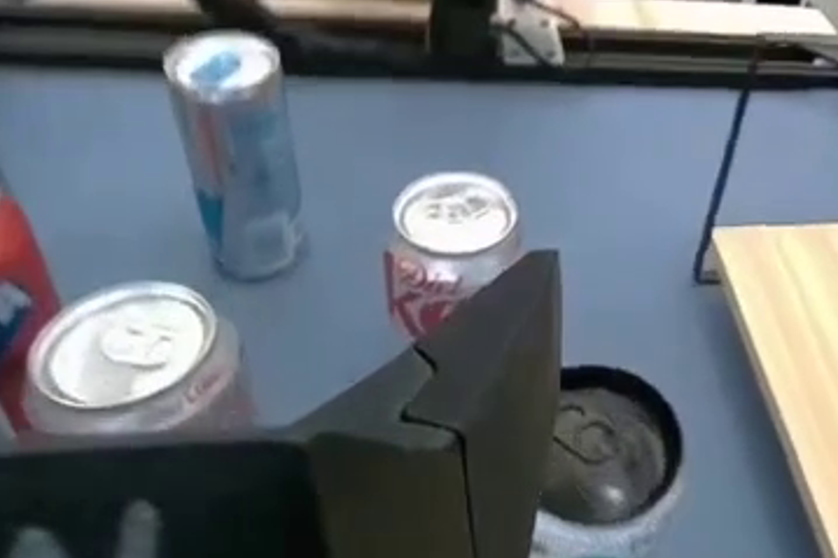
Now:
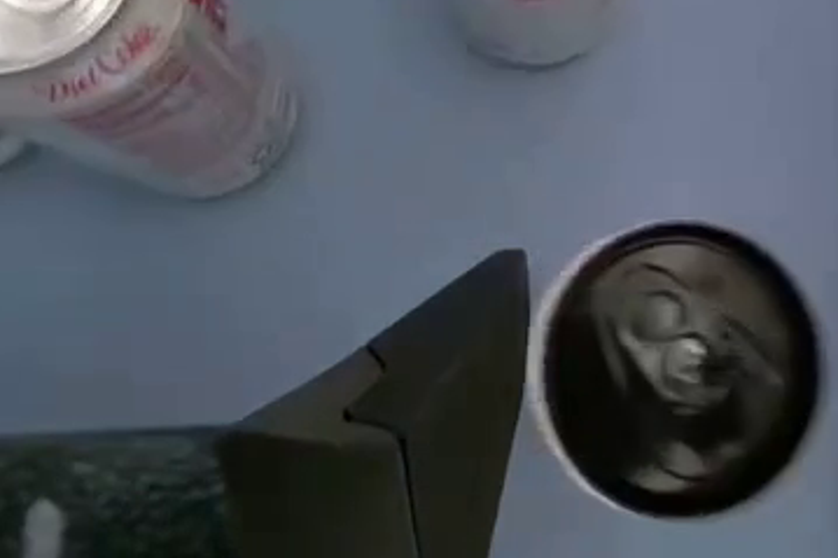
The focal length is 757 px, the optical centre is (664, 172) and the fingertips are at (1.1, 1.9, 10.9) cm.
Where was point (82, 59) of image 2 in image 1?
[174, 393]
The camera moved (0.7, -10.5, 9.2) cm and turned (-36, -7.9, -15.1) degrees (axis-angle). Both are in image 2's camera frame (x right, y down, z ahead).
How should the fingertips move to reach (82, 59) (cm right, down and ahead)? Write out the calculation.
In image 1: (174, 393)
Lens distortion: small
Without the rotation = (174, 393) rotated by (36, 7.9, 15.1) degrees = (309, -218)
Parallax in y = -218 − 59 = -277 px
Pixels from centre = -218 − 172 = -390 px
Depth = (focal length × move down − pixels from centre × move ahead) / parallax = (757 × (-10.5) − (-390) × 9.2) / (-277) = (-7948.5 − (-3588)) / (-277) = -4360.5 / (-277) = 15.7 cm
Right of the camera ≈ -12.3 cm
Down from the camera ≈ -2.4 cm
From the fingertips = (right, down, depth) − fingertips = (-12.3, -2.4, 15.7) − (1.1, 1.9, 10.9) = (-13.4, -4.3, 4.8) cm
Between the fingers? no
